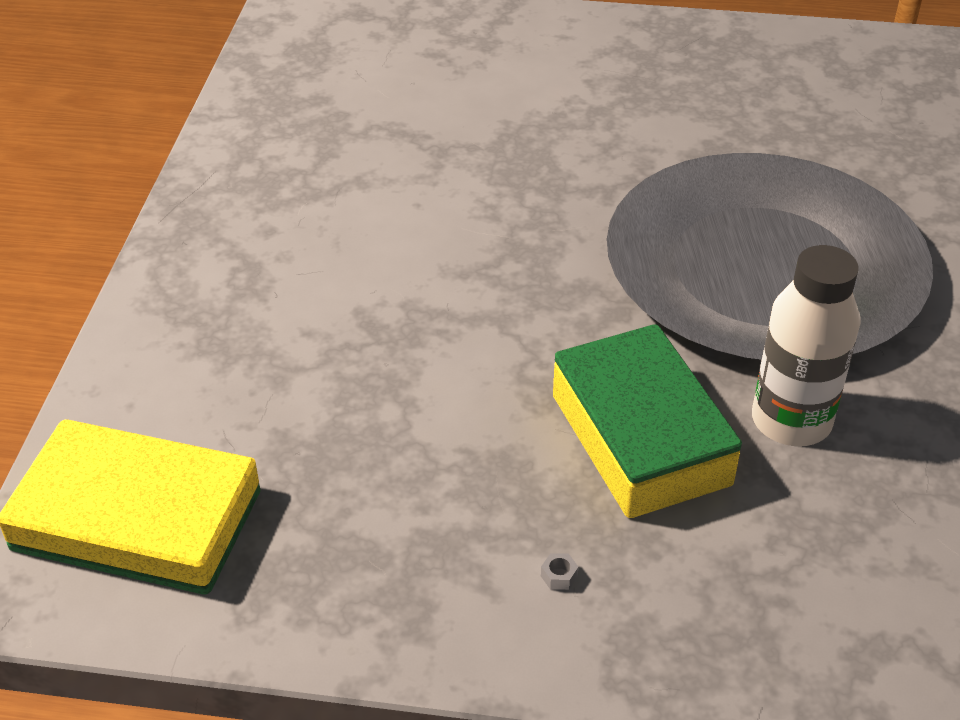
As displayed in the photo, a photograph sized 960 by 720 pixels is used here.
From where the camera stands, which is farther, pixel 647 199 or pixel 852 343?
pixel 647 199

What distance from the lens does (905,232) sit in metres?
0.85

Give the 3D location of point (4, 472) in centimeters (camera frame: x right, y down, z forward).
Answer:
(-56.8, 13.4, 164.1)

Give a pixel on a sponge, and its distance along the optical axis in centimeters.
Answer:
(132, 506), 68.6 centimeters

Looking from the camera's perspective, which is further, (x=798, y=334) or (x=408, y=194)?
(x=408, y=194)

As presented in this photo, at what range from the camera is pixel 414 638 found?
2.169 ft

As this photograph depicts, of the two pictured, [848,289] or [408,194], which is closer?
[848,289]

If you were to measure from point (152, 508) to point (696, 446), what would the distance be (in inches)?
10.86

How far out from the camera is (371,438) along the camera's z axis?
29.65 inches

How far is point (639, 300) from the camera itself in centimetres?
80.8

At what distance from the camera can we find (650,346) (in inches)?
29.71

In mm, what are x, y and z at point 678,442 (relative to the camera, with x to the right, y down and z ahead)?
(102, 42, 704)

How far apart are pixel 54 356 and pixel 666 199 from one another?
3.693 feet

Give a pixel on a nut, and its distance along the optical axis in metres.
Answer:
(559, 579), 0.675 metres

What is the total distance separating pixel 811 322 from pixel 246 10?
0.57 metres

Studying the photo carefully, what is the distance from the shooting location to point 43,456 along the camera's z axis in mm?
710

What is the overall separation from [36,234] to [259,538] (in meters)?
1.38

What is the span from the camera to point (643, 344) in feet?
2.48

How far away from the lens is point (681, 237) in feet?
2.85
